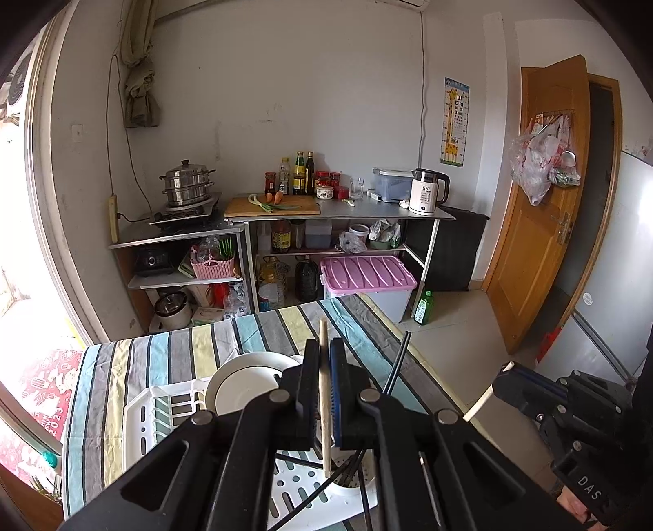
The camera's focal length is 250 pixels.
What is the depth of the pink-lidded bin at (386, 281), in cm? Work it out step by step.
True size ≈ 57.5 cm
Opposite edges: (320, 262), (409, 295)
Apparent size = √((409 - 320)² + (295 - 262)²) = 95 px
Distance from the camera = focal length · true size / apparent size = 250 · 57.5 / 95 = 151.3 cm
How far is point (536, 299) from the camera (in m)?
1.107
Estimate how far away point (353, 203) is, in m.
1.331
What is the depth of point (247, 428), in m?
0.061
